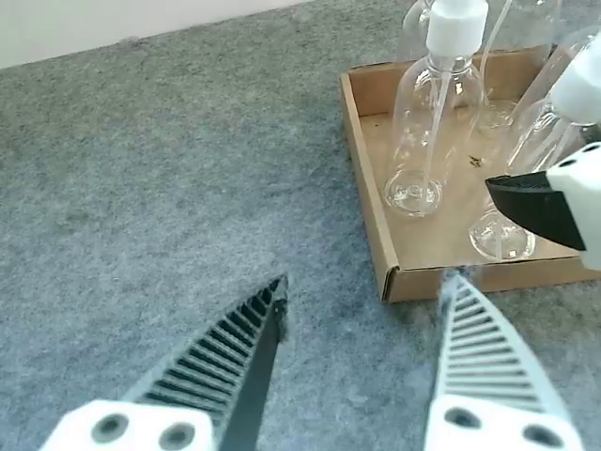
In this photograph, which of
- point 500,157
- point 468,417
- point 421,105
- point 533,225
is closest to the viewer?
point 468,417

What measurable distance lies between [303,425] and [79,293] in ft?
0.497

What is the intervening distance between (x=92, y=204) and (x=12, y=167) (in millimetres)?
80

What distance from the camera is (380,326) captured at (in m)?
0.228

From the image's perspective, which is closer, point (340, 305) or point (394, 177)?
point (340, 305)

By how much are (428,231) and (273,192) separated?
0.102 metres

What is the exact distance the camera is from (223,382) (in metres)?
0.091

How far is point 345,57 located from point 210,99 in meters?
0.117

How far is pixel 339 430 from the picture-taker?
0.663 ft

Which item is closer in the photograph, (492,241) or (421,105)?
(421,105)

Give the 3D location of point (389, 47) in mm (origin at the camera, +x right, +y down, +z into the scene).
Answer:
(75, -149, 358)

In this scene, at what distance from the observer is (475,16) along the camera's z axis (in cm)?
17.0

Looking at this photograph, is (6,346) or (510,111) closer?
(6,346)

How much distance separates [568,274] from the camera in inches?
8.78

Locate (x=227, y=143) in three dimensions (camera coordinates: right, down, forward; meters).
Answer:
(-0.053, -0.060, 0.312)

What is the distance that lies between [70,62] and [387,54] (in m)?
0.278

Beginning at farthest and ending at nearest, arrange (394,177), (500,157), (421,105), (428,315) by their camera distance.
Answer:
1. (500,157)
2. (394,177)
3. (428,315)
4. (421,105)

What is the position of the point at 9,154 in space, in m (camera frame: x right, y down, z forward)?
(-0.219, -0.053, 0.321)

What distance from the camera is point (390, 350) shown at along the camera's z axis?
0.723 ft

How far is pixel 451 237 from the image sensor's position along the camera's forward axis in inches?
9.96

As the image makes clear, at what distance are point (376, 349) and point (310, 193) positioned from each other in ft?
0.360

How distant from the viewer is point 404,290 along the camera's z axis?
0.723 feet

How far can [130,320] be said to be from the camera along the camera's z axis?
0.240 meters
